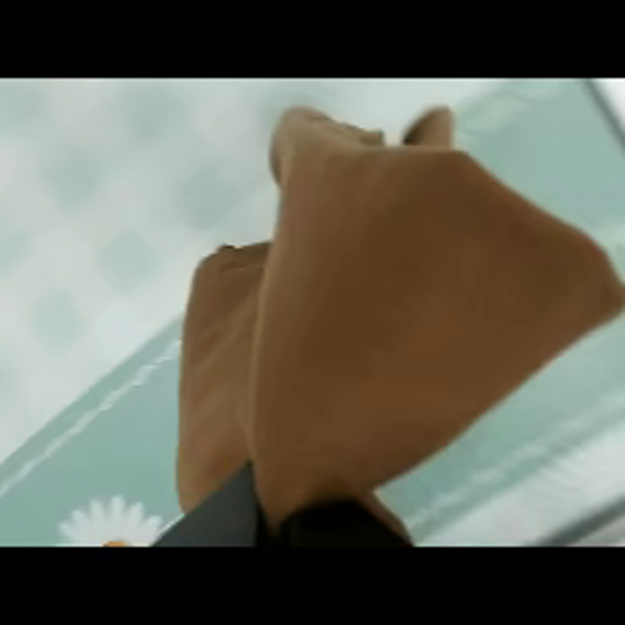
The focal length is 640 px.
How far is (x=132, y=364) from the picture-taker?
0.549 meters

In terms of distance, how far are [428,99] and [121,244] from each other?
0.263m

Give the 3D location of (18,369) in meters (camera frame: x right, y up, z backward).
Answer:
(-0.225, -0.020, -0.569)

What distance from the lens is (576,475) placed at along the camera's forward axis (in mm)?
493

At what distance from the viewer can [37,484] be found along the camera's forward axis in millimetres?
587

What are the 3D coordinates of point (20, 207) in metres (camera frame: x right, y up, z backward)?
(-0.209, 0.116, -0.534)

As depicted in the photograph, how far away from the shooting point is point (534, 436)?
1.619ft

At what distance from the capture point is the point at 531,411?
19.28 inches

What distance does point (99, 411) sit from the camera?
56.3cm

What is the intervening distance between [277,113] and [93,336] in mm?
240

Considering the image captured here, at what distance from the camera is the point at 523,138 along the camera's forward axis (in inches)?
17.63

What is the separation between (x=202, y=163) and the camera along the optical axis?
50.1cm

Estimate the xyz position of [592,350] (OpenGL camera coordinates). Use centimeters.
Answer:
(23.7, -0.2, -47.3)

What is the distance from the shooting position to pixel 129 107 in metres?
0.498

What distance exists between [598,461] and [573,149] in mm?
232

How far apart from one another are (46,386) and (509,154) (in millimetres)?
422

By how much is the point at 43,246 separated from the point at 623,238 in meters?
0.448

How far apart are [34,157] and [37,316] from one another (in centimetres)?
13.3
